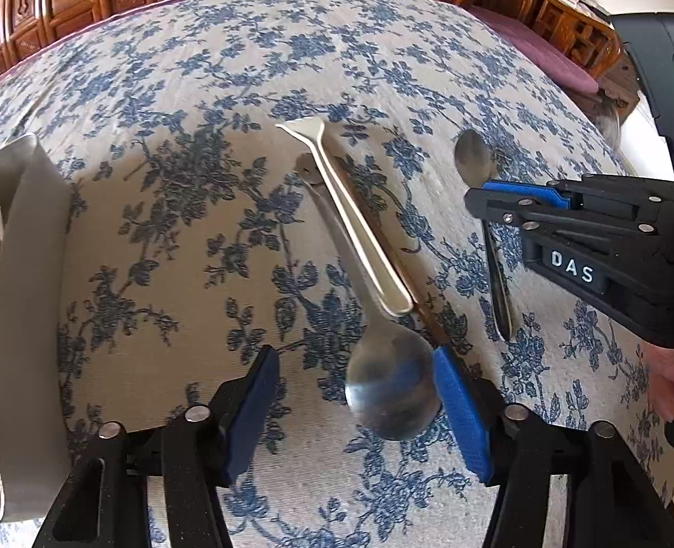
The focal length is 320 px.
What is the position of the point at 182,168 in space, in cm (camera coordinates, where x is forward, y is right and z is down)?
(17.5, -9.6, -6.5)

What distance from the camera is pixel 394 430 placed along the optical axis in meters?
0.118

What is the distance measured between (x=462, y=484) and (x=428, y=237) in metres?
0.129

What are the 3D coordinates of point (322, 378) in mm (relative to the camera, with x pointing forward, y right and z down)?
(132, -6, 44)

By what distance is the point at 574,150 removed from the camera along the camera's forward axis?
0.244 m

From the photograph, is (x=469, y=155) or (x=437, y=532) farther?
(x=469, y=155)

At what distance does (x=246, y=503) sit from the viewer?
104 mm

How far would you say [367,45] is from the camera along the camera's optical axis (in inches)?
10.84

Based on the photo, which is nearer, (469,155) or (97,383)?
(97,383)

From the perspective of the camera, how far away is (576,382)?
139mm

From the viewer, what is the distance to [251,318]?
14.0 centimetres

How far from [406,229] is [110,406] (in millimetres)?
177

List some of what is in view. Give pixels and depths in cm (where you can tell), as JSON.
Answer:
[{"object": "large metal spoon", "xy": [391, 390], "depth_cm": 11.8}, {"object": "wooden chopstick", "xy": [421, 306], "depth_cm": 15.1}, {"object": "blue-flowered tablecloth", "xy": [191, 239], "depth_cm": 15.4}, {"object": "cream plastic spoon", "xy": [352, 223], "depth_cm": 16.0}, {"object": "grey tray", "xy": [29, 254]}]

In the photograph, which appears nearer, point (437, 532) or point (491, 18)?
point (437, 532)

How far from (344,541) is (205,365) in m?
0.098

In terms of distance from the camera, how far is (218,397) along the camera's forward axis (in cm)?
8.5

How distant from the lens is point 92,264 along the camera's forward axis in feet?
0.462

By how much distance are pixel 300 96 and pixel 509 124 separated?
0.616 feet
